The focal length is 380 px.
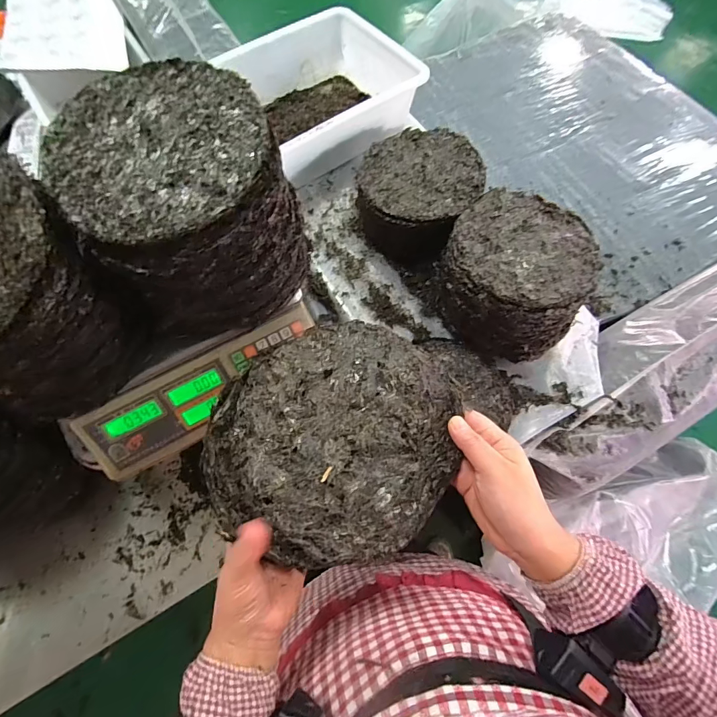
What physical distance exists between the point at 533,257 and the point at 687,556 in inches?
38.75

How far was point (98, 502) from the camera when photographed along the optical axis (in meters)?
0.651

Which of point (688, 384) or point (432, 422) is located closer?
point (432, 422)

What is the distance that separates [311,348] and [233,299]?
0.118 metres

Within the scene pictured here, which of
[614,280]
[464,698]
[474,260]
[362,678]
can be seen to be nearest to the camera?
[464,698]

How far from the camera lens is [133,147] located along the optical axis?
352mm

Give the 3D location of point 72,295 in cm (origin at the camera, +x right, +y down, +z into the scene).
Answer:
(-26.6, -5.8, 35.8)

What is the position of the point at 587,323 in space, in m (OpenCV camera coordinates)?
(0.372, -0.057, 0.625)

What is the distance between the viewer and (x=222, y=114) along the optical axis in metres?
0.358

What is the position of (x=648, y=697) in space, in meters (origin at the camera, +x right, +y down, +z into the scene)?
(0.211, 0.246, 0.279)

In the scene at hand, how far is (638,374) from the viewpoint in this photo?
0.603 meters

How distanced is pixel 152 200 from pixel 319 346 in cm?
19.4

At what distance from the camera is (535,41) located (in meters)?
1.017

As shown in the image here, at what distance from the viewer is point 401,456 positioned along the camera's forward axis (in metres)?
0.339

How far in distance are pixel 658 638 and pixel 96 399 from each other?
22.36 inches

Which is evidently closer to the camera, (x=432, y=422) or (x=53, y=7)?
(x=432, y=422)

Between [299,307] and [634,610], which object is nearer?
[634,610]

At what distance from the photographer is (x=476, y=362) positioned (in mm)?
562

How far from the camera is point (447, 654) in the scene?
0.327 metres

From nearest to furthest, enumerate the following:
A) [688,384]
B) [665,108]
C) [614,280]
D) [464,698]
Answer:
[464,698], [688,384], [614,280], [665,108]

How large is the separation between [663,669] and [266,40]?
3.284 feet

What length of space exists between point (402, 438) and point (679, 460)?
3.628 feet

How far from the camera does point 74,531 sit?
64.1cm
